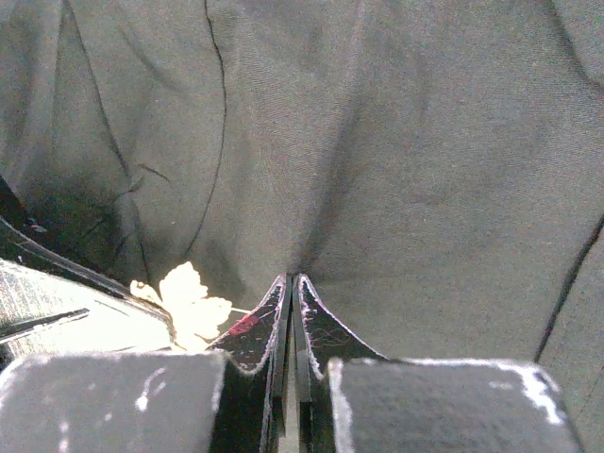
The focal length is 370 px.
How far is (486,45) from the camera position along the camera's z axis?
142mm

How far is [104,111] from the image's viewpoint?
18.3 cm

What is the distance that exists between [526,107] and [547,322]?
91mm

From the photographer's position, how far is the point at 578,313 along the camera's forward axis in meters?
0.154

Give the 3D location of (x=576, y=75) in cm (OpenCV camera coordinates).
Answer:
(10.2, -5.8, 13.6)

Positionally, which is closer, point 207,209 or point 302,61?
point 302,61

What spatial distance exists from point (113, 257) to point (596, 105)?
0.225 metres

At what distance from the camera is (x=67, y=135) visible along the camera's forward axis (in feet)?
0.608

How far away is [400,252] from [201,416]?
0.146 metres

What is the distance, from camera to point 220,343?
0.080m

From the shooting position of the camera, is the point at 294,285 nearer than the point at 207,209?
Yes

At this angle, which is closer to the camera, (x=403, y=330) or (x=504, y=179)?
(x=504, y=179)

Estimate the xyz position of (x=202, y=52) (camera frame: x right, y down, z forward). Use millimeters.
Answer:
(-45, -81, 168)

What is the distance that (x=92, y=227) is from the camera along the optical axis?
0.629 ft

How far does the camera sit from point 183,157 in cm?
18.0

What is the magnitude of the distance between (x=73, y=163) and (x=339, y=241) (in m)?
0.141

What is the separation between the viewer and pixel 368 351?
0.077 m
